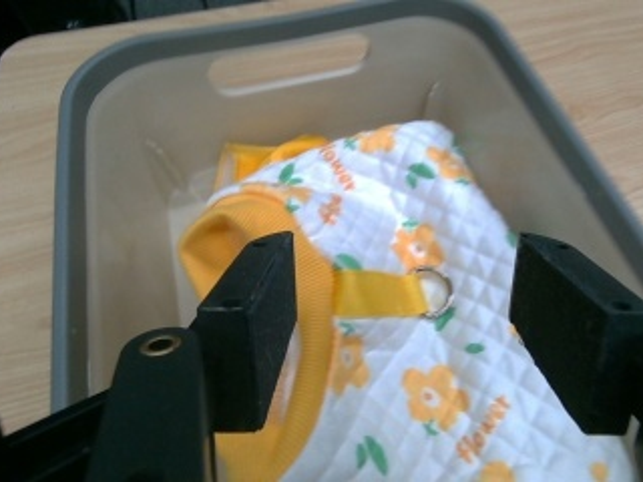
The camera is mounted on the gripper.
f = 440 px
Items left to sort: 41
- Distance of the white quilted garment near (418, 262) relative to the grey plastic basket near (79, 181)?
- 15 centimetres
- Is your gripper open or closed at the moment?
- My gripper is open, with a wide gap between its fingers.
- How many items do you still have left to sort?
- I have 41 items left to sort.
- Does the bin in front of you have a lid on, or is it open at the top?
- Open at the top
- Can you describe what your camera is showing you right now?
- I'm looking down into a plastic bin with a grey rim that sits on a light wood-patterned surface. Inside it is a white quilted fabric item printed with orange flowers and green leaves, with yellow trim and a small metal ring on a yellow tab. My black gripper fingers are in view on either side of the fabric.
